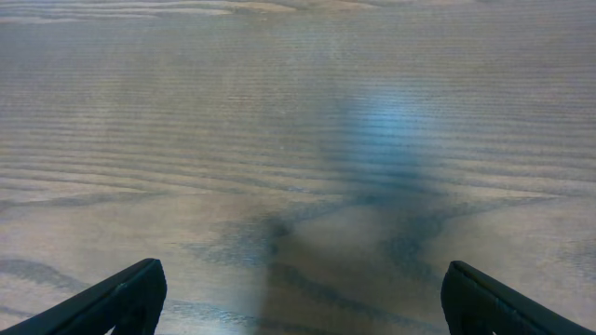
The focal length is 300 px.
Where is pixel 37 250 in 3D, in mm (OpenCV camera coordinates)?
(-174, 55, 198)

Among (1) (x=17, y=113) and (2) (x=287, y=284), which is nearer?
(2) (x=287, y=284)

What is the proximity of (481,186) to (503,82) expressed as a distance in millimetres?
90

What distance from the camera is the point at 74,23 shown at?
296 mm

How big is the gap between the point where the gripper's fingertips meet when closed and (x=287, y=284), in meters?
0.088

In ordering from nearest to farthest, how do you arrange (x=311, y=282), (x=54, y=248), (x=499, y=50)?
(x=311, y=282)
(x=54, y=248)
(x=499, y=50)

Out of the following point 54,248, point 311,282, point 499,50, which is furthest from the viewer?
point 499,50

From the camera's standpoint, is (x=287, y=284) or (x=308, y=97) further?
(x=308, y=97)

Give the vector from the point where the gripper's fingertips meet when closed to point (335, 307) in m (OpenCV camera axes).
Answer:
(0.020, 0.044, 0.073)

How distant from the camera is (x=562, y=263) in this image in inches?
6.59

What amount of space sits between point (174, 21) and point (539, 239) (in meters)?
0.333

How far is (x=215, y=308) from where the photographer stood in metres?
0.173

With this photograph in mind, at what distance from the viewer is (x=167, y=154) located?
8.69 inches

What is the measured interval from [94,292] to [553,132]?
0.856 ft

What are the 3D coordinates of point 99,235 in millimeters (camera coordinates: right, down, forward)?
(-133, 45, 198)

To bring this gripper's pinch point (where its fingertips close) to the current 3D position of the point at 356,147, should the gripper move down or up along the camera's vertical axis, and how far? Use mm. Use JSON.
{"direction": "up", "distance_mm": 48}

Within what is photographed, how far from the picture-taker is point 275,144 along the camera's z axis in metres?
0.216

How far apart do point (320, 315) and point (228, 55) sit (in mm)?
213

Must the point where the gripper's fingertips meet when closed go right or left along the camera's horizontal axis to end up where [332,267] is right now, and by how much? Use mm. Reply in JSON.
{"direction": "right", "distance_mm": 20}

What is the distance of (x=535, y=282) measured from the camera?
0.164 meters

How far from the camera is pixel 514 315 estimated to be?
2.47 inches

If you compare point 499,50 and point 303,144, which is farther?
point 499,50

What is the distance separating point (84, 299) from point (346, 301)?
13.4cm

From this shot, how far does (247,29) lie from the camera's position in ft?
0.887

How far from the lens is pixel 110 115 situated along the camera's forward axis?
24.1 cm

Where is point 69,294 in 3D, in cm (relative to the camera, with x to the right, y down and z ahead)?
(-14.2, 7.8, 18.4)
